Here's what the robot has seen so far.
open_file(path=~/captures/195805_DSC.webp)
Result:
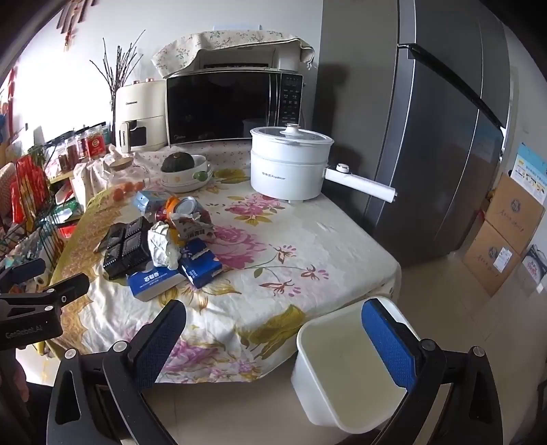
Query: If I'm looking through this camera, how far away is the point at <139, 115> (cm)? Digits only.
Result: 54
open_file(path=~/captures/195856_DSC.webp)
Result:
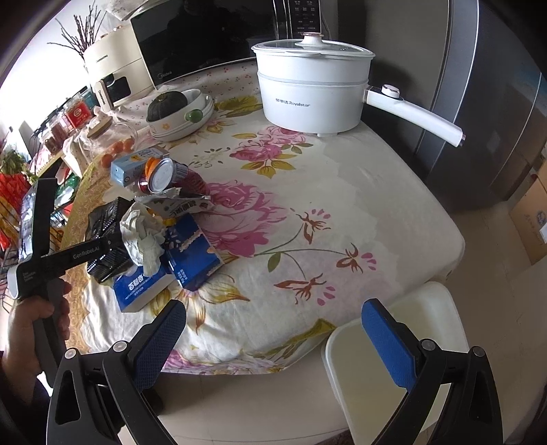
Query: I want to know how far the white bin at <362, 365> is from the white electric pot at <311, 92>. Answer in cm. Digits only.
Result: 48
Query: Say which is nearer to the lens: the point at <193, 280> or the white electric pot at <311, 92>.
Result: point at <193, 280>
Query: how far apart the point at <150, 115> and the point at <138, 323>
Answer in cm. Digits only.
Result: 43
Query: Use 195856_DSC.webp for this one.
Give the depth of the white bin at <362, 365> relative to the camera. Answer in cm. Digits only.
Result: 31
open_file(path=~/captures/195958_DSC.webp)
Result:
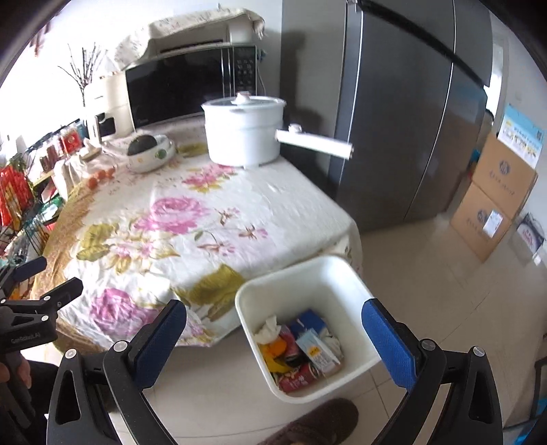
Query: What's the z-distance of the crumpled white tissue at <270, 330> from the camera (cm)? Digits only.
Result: 45
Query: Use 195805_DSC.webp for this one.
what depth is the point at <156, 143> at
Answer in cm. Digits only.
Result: 65
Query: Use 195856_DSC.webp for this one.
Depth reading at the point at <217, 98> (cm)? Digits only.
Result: 49
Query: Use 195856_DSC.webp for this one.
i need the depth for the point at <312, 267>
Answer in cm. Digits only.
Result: 24
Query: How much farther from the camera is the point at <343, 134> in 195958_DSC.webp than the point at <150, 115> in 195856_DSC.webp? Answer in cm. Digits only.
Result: 13
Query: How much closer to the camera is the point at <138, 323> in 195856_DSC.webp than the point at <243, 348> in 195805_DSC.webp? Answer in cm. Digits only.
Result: 8
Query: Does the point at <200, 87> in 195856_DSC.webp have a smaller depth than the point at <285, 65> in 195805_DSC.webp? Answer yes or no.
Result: yes
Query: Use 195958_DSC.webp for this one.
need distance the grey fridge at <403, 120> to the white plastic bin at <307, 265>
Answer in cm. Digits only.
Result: 51
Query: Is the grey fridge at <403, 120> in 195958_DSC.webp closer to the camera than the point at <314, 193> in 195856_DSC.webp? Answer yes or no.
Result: no
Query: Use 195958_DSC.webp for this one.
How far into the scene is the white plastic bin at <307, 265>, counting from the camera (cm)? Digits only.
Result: 39
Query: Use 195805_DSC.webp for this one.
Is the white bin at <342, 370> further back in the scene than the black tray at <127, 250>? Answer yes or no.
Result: yes
